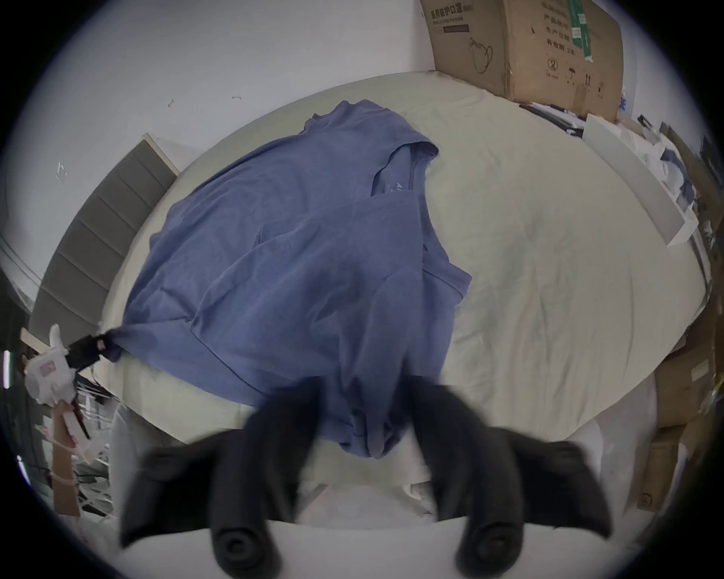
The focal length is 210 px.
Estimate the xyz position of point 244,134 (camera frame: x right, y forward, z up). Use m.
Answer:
(-0.455, 0.610, 0.608)

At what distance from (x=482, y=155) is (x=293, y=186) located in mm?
244

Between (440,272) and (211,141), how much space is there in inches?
52.52

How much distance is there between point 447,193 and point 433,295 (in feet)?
0.39

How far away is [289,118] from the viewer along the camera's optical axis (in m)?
0.51

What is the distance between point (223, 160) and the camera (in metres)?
0.49

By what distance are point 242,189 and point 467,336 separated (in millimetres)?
352

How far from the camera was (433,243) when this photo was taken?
0.17m

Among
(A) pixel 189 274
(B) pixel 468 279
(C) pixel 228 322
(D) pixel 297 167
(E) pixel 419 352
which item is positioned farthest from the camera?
(D) pixel 297 167

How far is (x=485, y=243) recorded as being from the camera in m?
0.16

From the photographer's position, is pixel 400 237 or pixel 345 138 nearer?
pixel 400 237

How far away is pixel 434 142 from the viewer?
0.24 m

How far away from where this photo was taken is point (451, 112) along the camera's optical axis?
285mm

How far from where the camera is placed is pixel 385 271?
0.486 ft

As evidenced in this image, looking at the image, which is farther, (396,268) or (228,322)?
(228,322)

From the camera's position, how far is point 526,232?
0.15m

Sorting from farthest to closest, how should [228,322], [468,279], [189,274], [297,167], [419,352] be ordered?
[297,167] > [189,274] > [228,322] > [468,279] > [419,352]

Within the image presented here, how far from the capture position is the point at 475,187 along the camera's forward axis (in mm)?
188

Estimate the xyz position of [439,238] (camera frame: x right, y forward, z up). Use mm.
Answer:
(66, 171, 43)

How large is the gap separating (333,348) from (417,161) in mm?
224

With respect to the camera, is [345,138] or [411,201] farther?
[345,138]

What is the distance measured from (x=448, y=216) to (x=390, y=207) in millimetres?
55

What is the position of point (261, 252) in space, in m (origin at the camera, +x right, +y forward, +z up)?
(-0.096, 0.190, 0.036)
